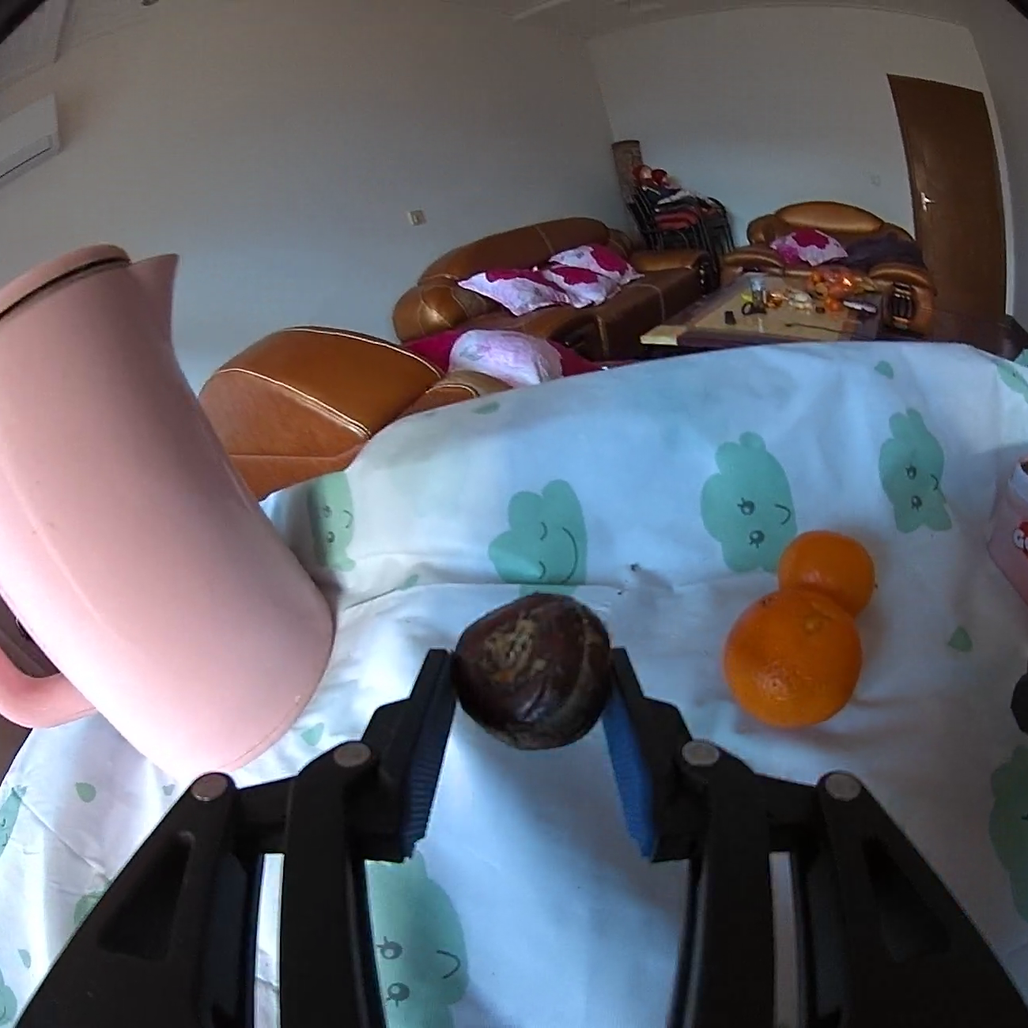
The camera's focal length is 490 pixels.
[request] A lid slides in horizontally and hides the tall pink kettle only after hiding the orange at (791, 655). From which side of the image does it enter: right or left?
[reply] right
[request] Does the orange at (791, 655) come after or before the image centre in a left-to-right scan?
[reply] after
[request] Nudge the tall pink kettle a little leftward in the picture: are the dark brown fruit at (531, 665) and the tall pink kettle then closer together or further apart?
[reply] further apart
